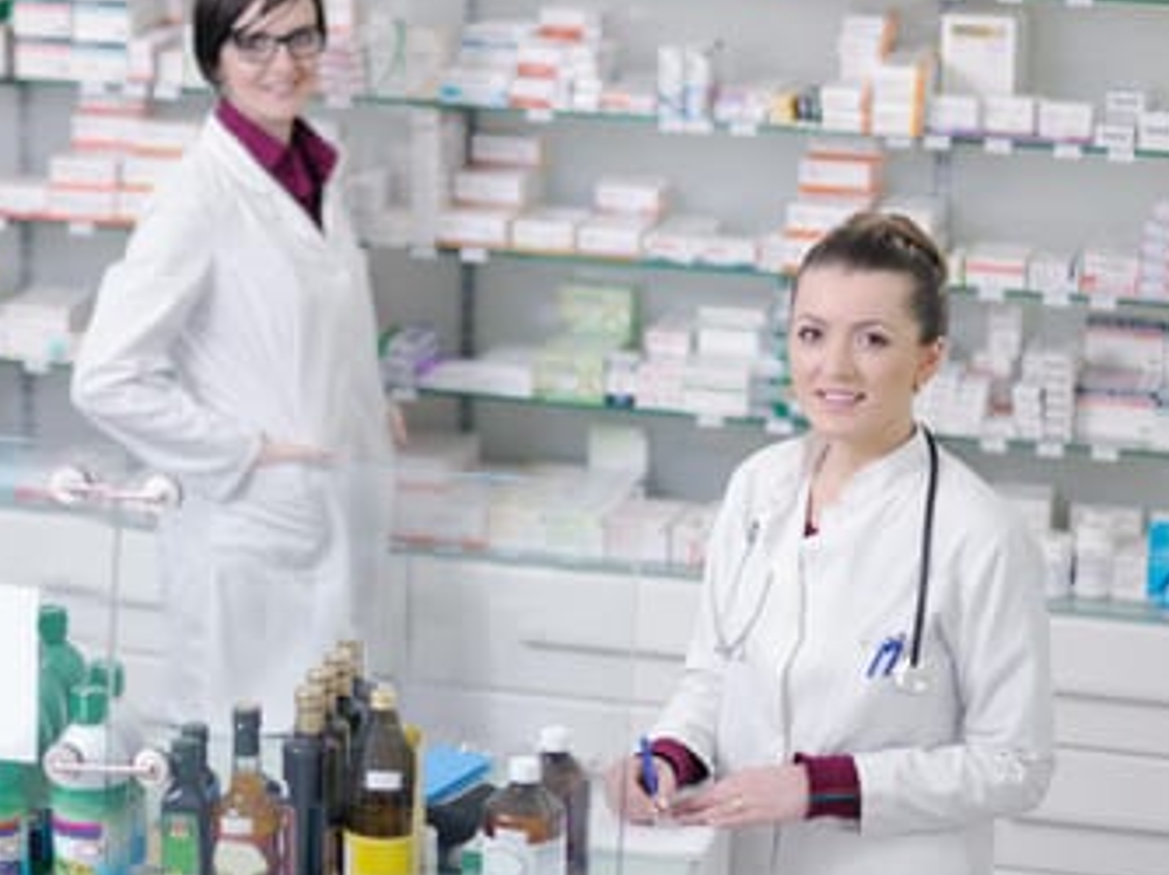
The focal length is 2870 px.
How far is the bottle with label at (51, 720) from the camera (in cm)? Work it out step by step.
Endpoints: (58, 603), (48, 870)
Real size ~ 33.0 cm
Size in the image = sqrt((58 - 48)**2 + (870 - 603)**2) = 267 px
Depth = focal length * real size / size in the image = 2870 * 33.0 / 267 = 354.7 cm
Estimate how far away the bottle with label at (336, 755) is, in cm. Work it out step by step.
Endpoints: (325, 663), (347, 808)
Real size ~ 17.3 cm
Size in the image = sqrt((347 - 325)**2 + (808 - 663)**2) = 147 px
Depth = focal length * real size / size in the image = 2870 * 17.3 / 147 = 337.8 cm
